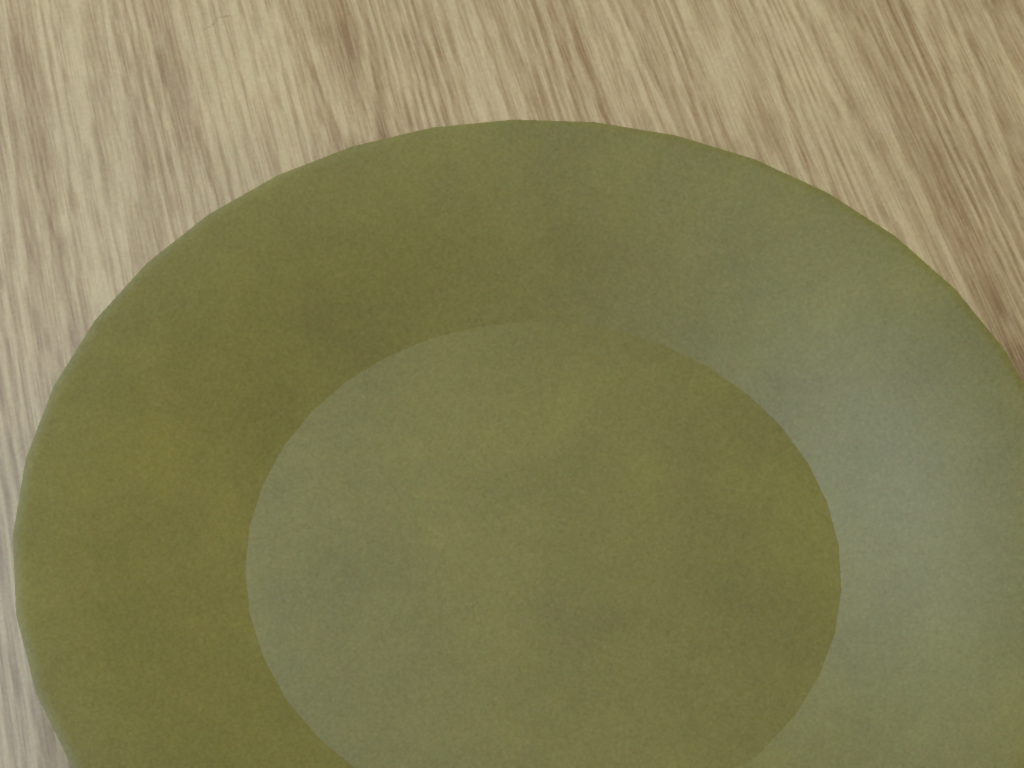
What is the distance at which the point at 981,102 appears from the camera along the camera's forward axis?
2.446 feet

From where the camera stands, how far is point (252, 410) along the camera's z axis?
66.5 centimetres

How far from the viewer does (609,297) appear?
0.691m

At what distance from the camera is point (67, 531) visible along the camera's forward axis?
626 mm

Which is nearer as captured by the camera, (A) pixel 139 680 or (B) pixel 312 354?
(A) pixel 139 680

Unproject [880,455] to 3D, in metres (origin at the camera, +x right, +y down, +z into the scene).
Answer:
(0.096, 0.019, 0.658)

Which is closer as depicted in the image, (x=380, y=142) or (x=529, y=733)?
(x=529, y=733)

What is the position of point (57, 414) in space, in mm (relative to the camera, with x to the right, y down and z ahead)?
(-116, 8, 642)

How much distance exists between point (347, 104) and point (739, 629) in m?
0.208

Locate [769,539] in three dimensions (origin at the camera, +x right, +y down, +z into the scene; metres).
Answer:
(0.066, 0.040, 0.648)

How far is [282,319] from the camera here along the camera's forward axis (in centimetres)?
67.8

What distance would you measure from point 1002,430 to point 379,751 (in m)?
0.180

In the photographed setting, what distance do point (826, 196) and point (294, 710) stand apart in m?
0.205

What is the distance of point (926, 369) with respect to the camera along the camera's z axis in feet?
2.180

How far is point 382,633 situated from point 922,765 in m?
0.137

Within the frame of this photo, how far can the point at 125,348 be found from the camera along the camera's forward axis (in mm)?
659

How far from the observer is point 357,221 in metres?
0.691

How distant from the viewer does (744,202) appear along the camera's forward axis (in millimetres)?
694

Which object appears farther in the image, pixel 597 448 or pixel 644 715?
pixel 597 448

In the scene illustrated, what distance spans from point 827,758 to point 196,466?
0.178 metres

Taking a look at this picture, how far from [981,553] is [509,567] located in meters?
0.119
